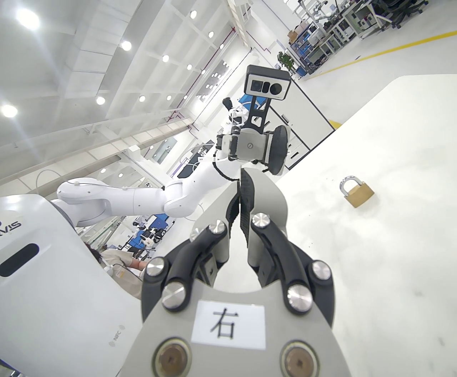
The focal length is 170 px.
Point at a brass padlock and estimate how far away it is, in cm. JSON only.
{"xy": [361, 192], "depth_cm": 30.5}
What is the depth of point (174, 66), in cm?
507.6
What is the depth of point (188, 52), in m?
5.101
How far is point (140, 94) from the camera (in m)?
4.693
